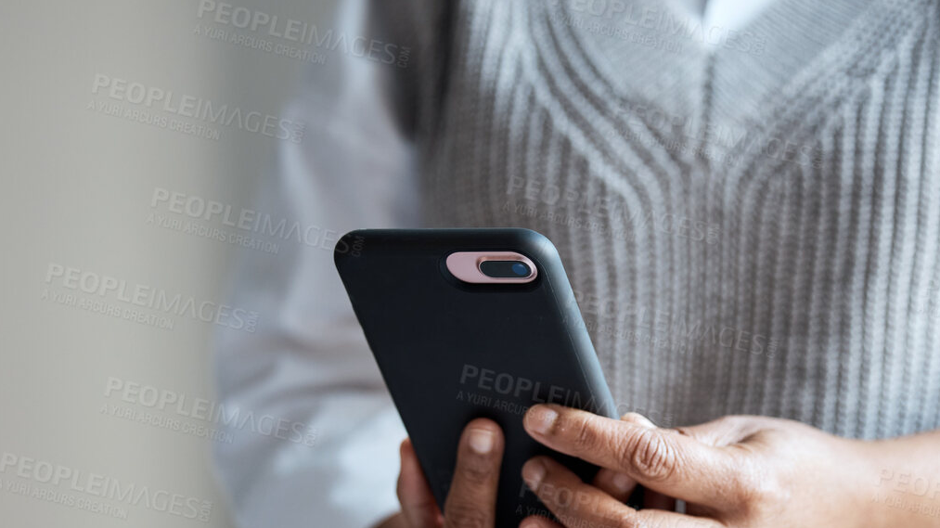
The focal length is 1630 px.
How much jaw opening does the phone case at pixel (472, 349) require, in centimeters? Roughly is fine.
8 centimeters.
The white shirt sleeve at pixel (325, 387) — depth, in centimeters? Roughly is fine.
79 centimeters.
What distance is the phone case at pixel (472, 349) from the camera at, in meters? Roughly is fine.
0.60 meters.
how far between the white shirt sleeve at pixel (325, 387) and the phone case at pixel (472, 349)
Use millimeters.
209 millimeters.
